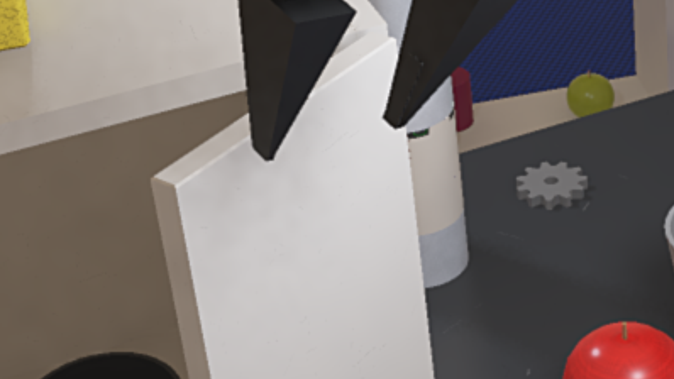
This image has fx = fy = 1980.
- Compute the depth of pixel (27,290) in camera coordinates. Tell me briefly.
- Roughly 117.0 cm.
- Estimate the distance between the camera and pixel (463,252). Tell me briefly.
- About 125.3 cm.
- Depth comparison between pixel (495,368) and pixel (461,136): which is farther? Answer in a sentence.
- Pixel (461,136) is deeper.
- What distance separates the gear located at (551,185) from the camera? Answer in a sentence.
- Its depth is about 131.6 cm.
